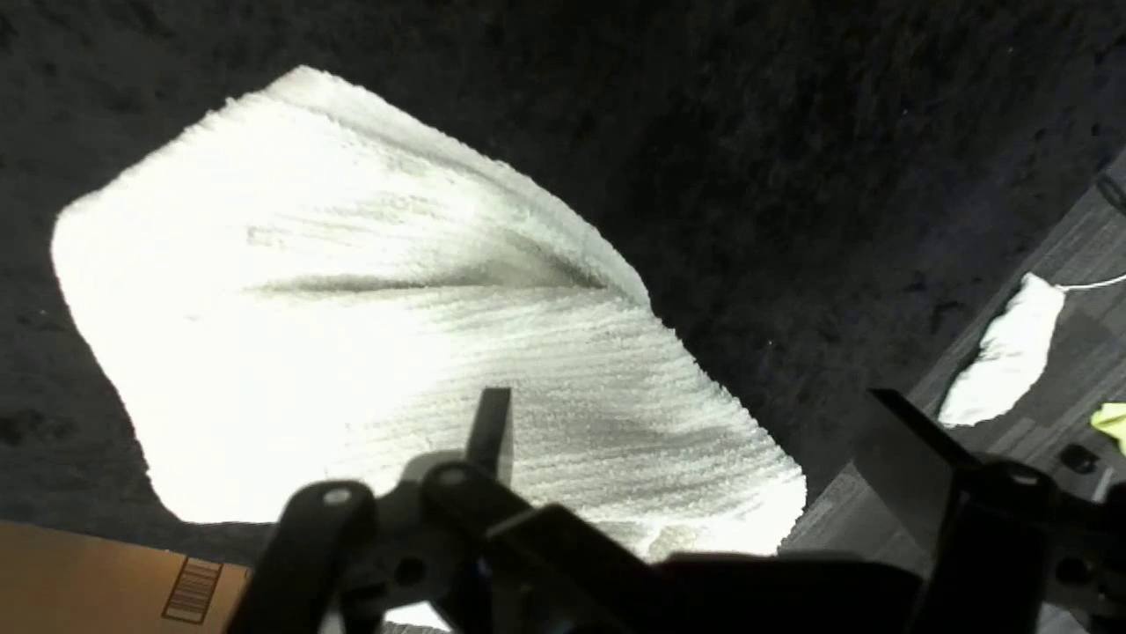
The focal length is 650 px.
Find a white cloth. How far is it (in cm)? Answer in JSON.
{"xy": [998, 377], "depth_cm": 150.7}
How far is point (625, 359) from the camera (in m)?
0.23
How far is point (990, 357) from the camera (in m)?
1.48
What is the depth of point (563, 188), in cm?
22.0
